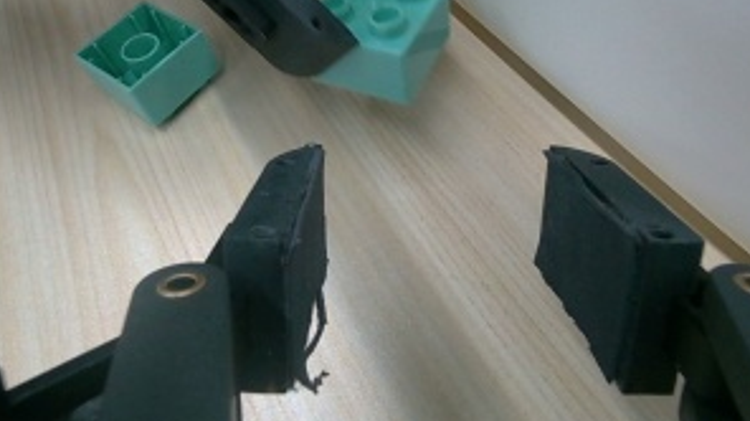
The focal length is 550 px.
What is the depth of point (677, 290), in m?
0.071
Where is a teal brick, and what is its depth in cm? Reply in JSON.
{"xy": [150, 62], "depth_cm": 18.2}
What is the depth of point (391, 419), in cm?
13.0
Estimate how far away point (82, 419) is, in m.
0.061
